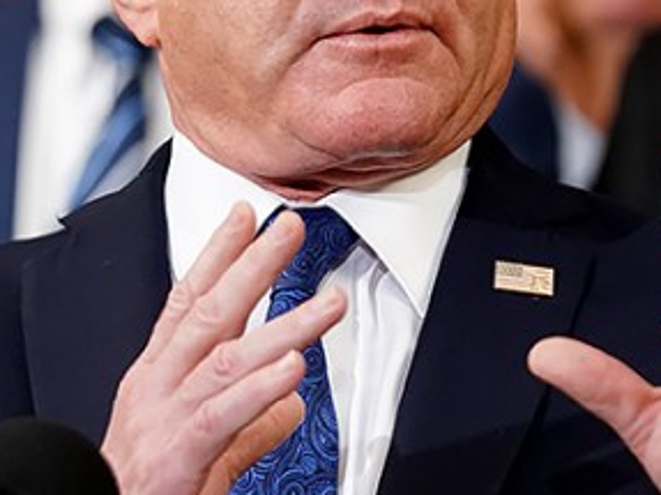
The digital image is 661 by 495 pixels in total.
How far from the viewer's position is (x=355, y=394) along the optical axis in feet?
17.2

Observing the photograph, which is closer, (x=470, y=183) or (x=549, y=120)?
(x=470, y=183)

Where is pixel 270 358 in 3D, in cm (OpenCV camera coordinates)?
(-4, 8, 451)

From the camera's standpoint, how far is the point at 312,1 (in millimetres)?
5201

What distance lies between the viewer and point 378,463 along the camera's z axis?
17.0 ft

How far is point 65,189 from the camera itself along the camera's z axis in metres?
8.92

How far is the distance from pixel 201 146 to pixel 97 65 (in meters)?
3.70

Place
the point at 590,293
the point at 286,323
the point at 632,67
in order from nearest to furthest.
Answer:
1. the point at 286,323
2. the point at 590,293
3. the point at 632,67

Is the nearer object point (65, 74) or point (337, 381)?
point (337, 381)

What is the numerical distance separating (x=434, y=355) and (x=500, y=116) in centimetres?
402

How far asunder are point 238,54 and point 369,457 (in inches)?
14.1

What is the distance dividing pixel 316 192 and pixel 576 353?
76 cm

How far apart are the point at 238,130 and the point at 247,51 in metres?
0.10

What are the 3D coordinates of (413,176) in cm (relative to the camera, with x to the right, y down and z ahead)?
(7, -6, 538)

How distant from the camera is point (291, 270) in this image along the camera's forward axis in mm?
5270

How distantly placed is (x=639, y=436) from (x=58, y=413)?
0.62m

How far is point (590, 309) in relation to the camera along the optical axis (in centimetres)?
533

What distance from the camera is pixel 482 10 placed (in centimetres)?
532

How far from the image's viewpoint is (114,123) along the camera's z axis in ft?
28.9

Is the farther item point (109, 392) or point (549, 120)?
point (549, 120)

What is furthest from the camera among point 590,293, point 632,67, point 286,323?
point 632,67

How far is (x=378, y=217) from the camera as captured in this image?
5.32m

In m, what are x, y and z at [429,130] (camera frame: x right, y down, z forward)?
(0.08, -0.09, 5.20)
